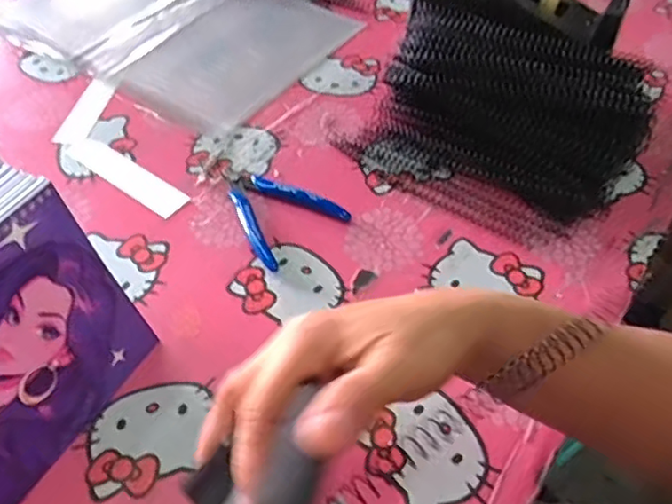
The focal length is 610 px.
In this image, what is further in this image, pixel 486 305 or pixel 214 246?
pixel 214 246

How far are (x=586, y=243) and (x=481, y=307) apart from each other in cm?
26.5

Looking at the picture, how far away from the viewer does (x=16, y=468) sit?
1.168 feet

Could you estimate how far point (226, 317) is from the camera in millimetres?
452

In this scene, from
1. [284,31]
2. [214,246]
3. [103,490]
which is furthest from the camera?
[284,31]

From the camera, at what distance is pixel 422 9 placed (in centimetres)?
58.2

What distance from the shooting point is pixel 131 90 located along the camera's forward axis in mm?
621

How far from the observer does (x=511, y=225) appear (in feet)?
1.664

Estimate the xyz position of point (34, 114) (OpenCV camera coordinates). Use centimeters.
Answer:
(-30.5, -13.9, 59.8)

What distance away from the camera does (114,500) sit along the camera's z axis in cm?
36.6

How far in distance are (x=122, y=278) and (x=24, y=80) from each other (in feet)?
1.012

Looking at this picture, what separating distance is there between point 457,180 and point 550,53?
0.460ft

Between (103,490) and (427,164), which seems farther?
(427,164)

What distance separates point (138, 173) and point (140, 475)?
0.277m

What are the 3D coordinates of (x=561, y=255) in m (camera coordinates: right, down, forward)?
(0.180, 0.002, 0.498)

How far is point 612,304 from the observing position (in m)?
0.464

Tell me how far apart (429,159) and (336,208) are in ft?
0.341

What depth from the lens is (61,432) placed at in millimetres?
378

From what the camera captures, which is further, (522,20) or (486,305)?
(522,20)

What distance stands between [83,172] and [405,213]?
29.4 centimetres

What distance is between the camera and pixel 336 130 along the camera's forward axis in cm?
58.4

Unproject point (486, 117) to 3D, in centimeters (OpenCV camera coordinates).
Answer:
(13.0, -11.7, 53.5)

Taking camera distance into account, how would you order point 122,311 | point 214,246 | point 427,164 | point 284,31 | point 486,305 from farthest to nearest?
point 284,31
point 427,164
point 214,246
point 122,311
point 486,305
